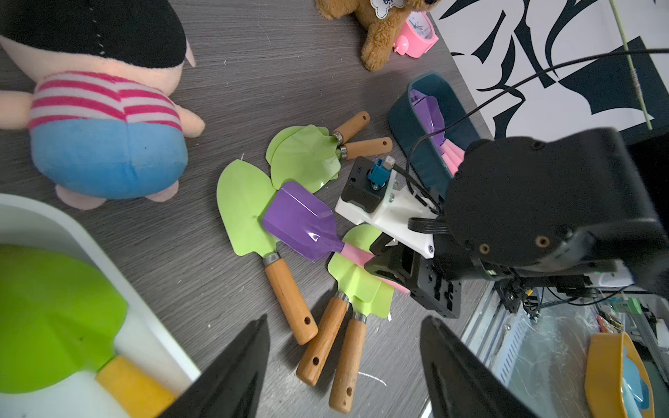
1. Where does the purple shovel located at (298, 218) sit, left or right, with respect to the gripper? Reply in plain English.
Going by the photo, left.
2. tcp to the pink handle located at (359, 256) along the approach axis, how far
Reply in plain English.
17.6 cm in the pointing direction.
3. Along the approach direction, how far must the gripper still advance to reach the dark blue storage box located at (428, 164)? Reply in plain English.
Close to 31.1 cm.
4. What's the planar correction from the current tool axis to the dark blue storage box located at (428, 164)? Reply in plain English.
To line the gripper up with the dark blue storage box located at (428, 164) in its own frame, it should move 14.8 cm to the right and 3.7 cm down.
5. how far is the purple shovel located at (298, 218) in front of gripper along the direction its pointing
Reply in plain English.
Looks like 17.5 cm.
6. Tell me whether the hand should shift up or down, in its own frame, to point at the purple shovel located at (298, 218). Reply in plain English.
In the tool frame, pointing straight at the purple shovel located at (298, 218) requires the gripper to move down.
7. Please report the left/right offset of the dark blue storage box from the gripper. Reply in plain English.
14.8 cm to the right to line up with the dark blue storage box.
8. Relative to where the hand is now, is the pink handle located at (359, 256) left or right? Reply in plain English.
right
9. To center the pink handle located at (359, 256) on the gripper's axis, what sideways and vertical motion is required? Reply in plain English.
The alignment correction needed for the pink handle located at (359, 256) in gripper coordinates is 2.4 cm to the right and 10.7 cm down.
